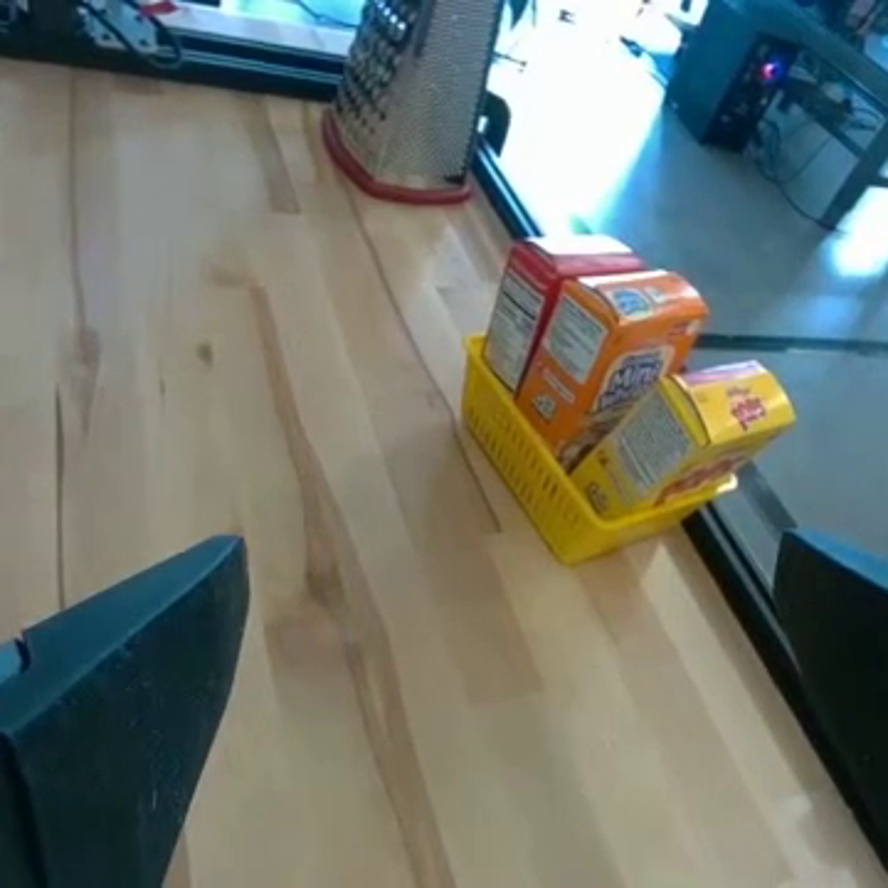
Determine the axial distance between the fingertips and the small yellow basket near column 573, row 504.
Around 29.6 centimeters forward.

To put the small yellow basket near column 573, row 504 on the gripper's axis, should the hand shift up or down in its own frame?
It's down in the gripper's frame.

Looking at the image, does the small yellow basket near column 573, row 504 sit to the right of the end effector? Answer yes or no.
yes

